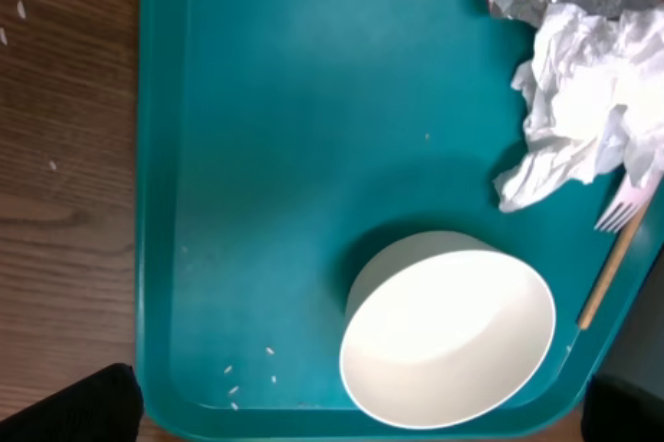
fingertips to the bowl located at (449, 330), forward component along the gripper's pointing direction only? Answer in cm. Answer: approx. 17.0 cm
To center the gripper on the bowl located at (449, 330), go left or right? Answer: right
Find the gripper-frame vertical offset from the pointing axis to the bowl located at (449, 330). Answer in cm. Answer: down by 12.2 cm
